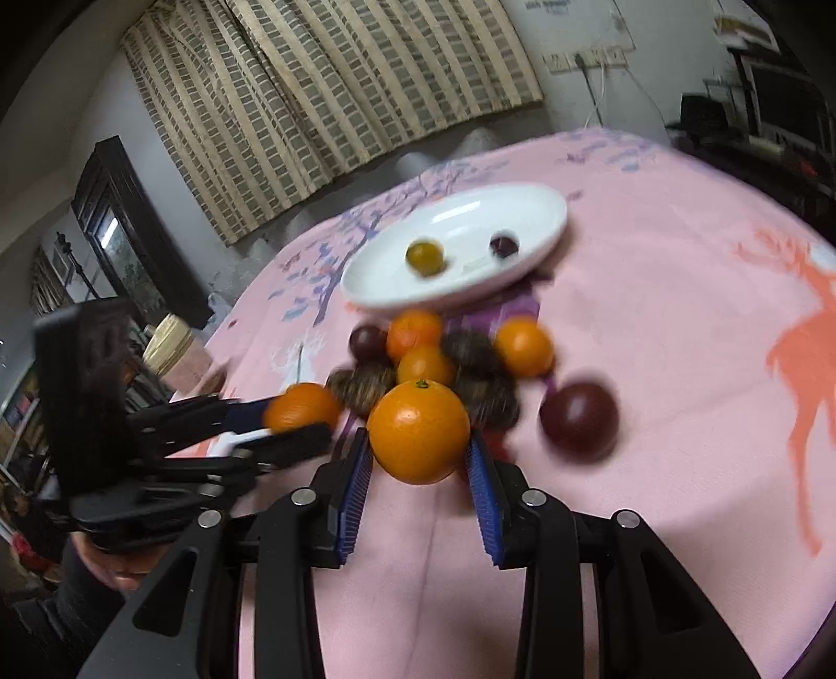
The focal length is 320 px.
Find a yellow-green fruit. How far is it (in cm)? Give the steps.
Pixel: (425, 256)
Endpoints: (405, 259), (444, 259)
Size in the image = 444 - 405 = 39 px
Actual size ≈ 3.9 cm
Depth = focal length × actual size / size in the image = 320 × 3.9 / 39 = 32.0 cm
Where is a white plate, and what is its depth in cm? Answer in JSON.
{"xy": [544, 207], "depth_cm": 30.4}
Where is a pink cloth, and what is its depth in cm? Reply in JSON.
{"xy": [653, 314], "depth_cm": 16.9}
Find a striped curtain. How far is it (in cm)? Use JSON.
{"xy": [314, 94], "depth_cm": 74.5}
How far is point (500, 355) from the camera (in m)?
0.172
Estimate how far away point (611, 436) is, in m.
0.114
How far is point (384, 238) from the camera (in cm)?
41.1
